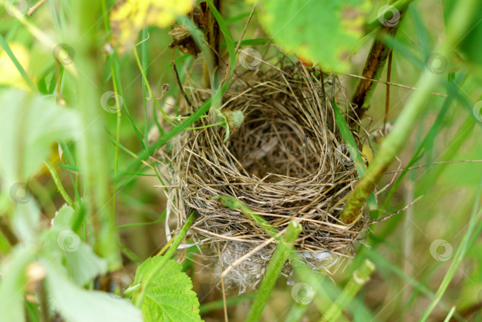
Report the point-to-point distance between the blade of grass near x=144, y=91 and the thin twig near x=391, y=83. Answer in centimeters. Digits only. 13
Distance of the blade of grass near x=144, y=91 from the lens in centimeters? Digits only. 22
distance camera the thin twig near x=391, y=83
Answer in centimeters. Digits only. 23
